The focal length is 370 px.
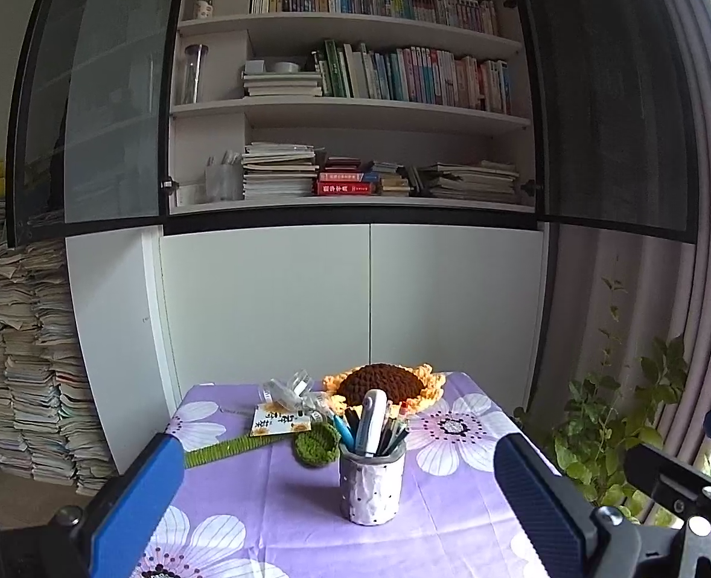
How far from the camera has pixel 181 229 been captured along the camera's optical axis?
0.84m

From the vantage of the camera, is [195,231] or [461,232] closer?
[195,231]

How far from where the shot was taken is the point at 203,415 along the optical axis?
0.58m

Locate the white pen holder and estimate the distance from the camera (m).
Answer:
(372,489), 0.343 m

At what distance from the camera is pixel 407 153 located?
1.18 m

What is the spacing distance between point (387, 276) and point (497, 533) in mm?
670

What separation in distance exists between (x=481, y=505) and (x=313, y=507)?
8.11 inches

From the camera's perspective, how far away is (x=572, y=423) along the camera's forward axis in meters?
0.62

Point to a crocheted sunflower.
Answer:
[385,386]

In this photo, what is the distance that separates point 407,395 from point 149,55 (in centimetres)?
97.3

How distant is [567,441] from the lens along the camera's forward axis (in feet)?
2.09

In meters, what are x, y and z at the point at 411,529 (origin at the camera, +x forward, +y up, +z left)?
(0.346, -0.264, -0.066)

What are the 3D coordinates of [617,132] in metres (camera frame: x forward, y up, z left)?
(0.659, 0.390, -0.617)

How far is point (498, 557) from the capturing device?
291mm

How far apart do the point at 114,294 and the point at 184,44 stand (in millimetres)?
699

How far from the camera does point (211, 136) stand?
86.8cm

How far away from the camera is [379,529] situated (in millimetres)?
347

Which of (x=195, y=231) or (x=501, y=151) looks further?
(x=501, y=151)

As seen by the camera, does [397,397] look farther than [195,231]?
No
